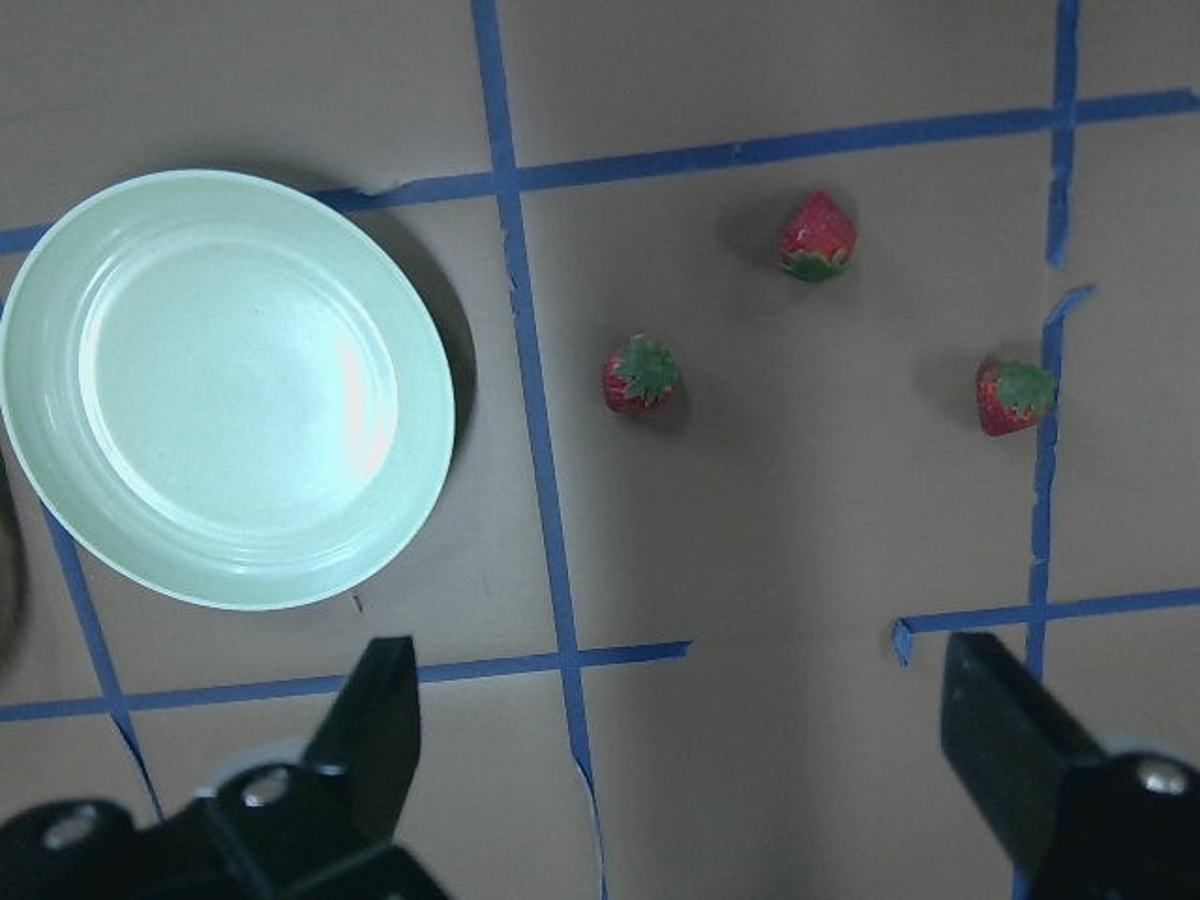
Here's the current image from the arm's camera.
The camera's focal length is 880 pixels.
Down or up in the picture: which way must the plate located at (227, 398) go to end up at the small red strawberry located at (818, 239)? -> Up
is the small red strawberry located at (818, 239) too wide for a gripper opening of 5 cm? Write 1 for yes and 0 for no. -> 0
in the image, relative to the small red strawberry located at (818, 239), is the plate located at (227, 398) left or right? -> Left
